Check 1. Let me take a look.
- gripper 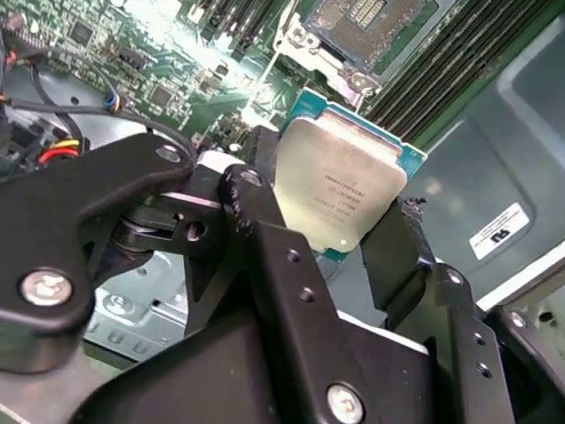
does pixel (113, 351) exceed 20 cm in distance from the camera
yes

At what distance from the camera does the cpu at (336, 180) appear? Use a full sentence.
From the lens, the cpu at (336, 180) is about 15.1 cm away.

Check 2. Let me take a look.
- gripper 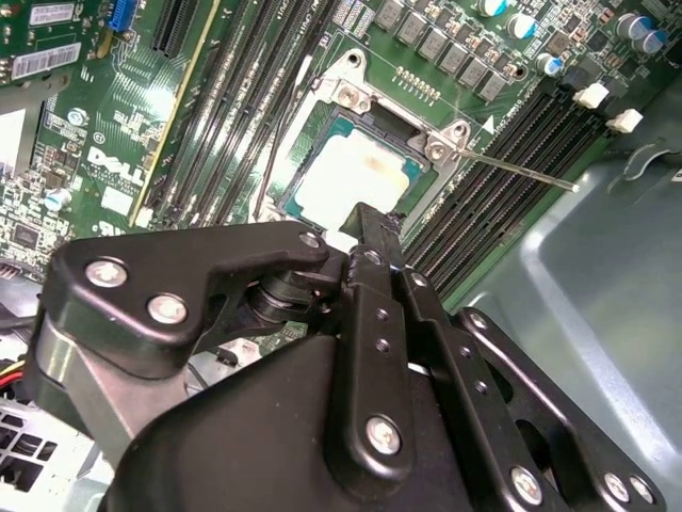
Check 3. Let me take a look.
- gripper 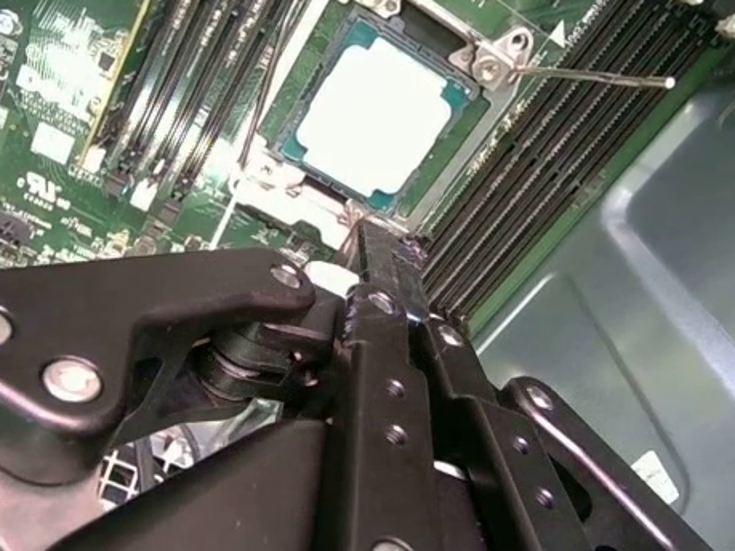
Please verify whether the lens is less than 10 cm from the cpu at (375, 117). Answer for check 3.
no

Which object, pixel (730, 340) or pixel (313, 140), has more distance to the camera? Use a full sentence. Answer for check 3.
Looking at pixel (730, 340) and pixel (313, 140), the one further back is pixel (313, 140).

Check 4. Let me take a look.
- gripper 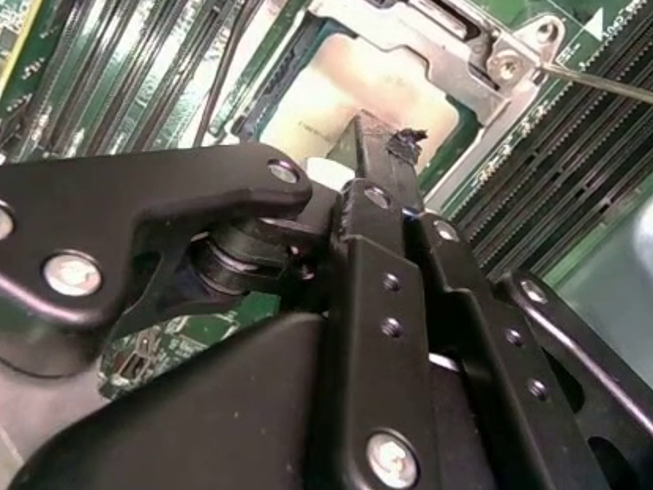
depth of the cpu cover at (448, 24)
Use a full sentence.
The photo places the cpu cover at (448, 24) at a depth of 15.1 cm.

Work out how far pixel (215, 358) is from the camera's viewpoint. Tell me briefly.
The camera's distance to pixel (215, 358) comes out to 7.4 cm.

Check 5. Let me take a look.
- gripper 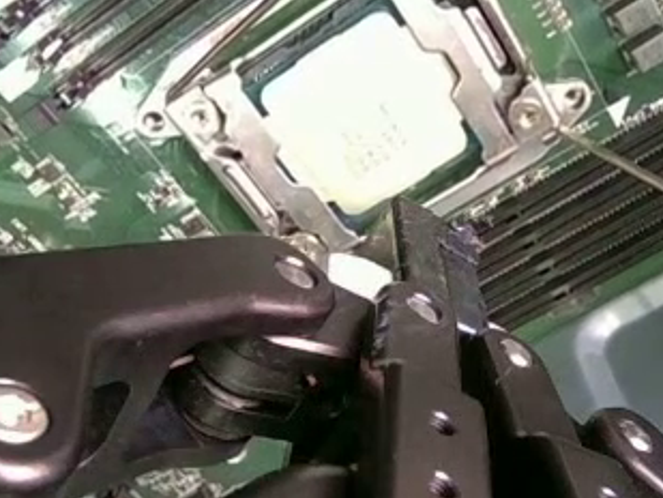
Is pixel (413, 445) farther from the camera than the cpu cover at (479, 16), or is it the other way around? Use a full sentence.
Between pixel (413, 445) and the cpu cover at (479, 16), the one lying at greater depth is the cpu cover at (479, 16).

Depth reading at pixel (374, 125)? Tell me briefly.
In camera coordinates, pixel (374, 125) has a depth of 21.6 cm.

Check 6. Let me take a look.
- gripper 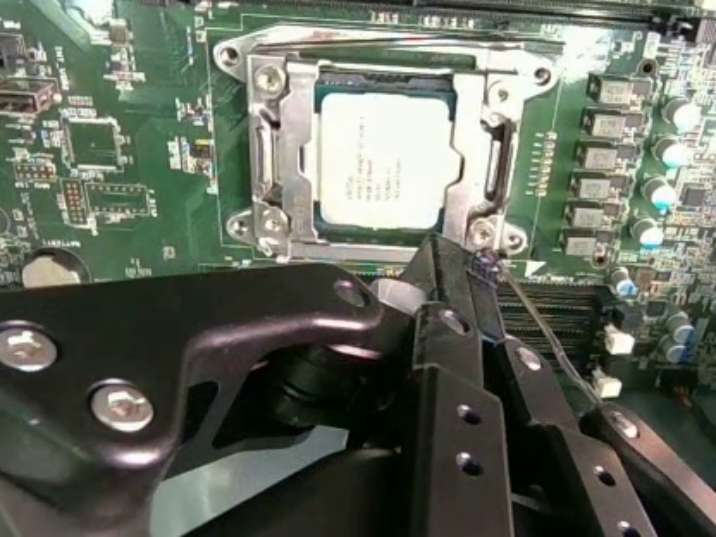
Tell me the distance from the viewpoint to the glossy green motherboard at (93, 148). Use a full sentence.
The distance from the camera to the glossy green motherboard at (93, 148) is 22.6 cm.

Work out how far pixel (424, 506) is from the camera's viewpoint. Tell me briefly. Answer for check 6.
The camera depth at pixel (424, 506) is 7.1 cm.

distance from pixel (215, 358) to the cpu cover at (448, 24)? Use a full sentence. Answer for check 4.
The direct distance between pixel (215, 358) and the cpu cover at (448, 24) works out to 11.1 cm.

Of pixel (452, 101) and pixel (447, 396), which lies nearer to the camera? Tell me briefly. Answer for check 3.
Depth-wise, of pixel (452, 101) and pixel (447, 396), the nearer is pixel (447, 396).

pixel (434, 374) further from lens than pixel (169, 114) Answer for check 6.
no

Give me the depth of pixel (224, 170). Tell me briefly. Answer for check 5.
Pixel (224, 170) is at a depth of 22.5 cm.

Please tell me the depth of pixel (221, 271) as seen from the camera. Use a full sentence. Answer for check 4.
The estimated depth of pixel (221, 271) from the camera is 10.6 cm.

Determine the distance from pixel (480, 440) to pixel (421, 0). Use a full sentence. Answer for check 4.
Taking depth into account, pixel (480, 440) and pixel (421, 0) are 10.6 cm apart.

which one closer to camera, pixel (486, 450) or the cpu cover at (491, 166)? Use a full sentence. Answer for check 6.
The nearer to the camera, of pixel (486, 450) and the cpu cover at (491, 166), is pixel (486, 450).

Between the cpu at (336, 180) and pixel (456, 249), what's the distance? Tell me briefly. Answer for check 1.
The cpu at (336, 180) and pixel (456, 249) are 11.2 cm apart.

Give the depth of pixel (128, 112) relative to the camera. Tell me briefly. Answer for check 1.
Pixel (128, 112) has a depth from the camera of 30.3 cm.

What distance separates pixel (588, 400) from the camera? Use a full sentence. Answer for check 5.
Seen from the camera, pixel (588, 400) lies at a depth of 22.9 cm.

